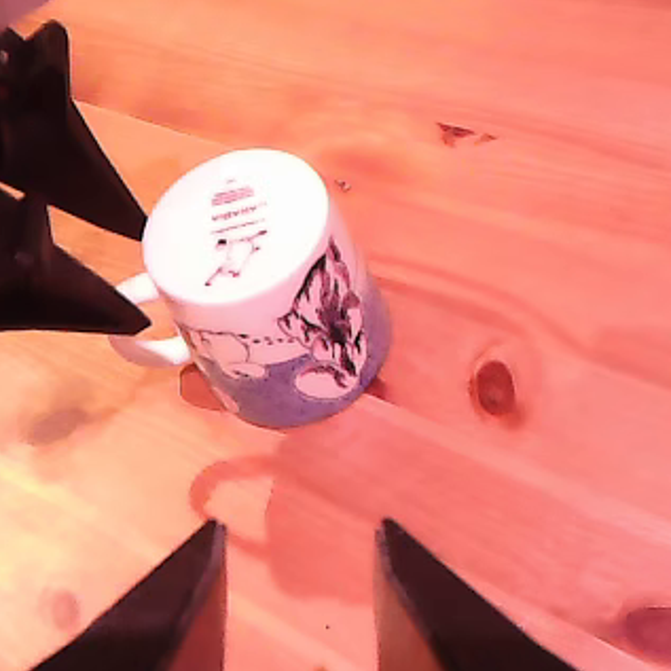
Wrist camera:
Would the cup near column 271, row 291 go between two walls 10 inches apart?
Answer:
yes
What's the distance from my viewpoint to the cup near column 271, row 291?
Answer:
12.9 inches
